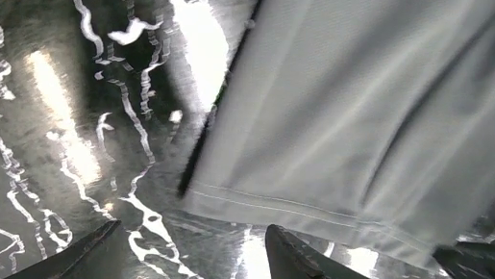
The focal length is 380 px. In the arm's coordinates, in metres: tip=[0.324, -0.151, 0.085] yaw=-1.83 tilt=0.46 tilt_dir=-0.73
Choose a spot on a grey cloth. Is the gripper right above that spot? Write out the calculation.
Grey cloth: at (357, 135)
Spot straight below the gripper: (168, 159)
Gap right in the picture ≈ 0.117 m
Gap up in the picture ≈ 0.008 m
Picture right, in the arm's axes = (cos(yaw), sin(yaw)) = (cos(-1.83), sin(-1.83)) = (-0.256, -0.967)
Picture up, in the arm's axes = (-sin(yaw), cos(yaw)) = (0.967, -0.256)
Move = gap right × picture right + gap up × picture up = 0.117 × (-0.256, -0.967) + 0.008 × (0.967, -0.256) = (-0.022, -0.115) m
New position = tip + move = (0.324, -0.151) + (-0.022, -0.115) = (0.302, -0.266) m
Length of the move = √((-0.022)² + (-0.115)²) = 0.117 m
Lined up (within 0.02 m)? 0.117 ≥ 0.02, so no
